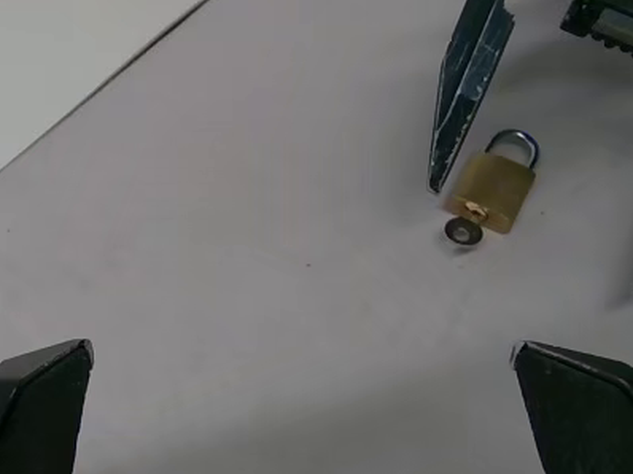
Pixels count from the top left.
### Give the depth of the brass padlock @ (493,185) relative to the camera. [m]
about 0.207 m

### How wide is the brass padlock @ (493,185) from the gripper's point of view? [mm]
about 22 mm

